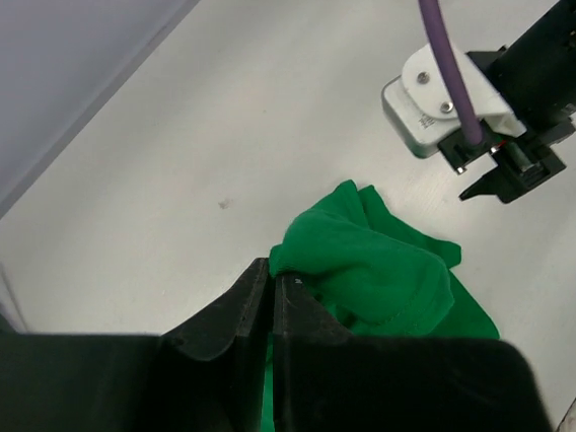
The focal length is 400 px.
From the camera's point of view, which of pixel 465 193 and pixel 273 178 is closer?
pixel 465 193

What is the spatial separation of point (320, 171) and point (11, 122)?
1.377ft

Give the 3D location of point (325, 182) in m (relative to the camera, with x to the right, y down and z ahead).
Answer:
(0.047, -0.043, 0.505)

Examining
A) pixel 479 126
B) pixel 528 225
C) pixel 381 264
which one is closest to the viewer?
pixel 381 264

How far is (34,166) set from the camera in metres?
0.582

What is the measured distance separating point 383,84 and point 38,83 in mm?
464

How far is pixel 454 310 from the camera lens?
1.387 feet

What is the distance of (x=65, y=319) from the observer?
1.648 ft

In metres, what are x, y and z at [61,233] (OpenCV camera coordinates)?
(-0.313, 0.024, 0.541)

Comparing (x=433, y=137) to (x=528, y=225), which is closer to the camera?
(x=433, y=137)

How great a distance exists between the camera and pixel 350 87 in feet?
1.773

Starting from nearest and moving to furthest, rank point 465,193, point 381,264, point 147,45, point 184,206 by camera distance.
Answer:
point 381,264 < point 465,193 < point 184,206 < point 147,45

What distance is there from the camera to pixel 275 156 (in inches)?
20.71

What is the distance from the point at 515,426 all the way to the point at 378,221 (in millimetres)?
446

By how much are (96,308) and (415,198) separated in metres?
0.423

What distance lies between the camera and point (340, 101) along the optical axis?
0.536m

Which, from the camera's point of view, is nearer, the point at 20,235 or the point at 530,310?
the point at 530,310

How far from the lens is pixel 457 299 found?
42.9 cm

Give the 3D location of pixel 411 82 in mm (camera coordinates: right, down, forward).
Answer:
(62, -67, 200)

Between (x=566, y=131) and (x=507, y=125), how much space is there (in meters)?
0.074

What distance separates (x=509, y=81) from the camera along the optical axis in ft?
0.779

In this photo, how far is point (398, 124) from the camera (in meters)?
0.210

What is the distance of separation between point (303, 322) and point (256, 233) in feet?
1.362
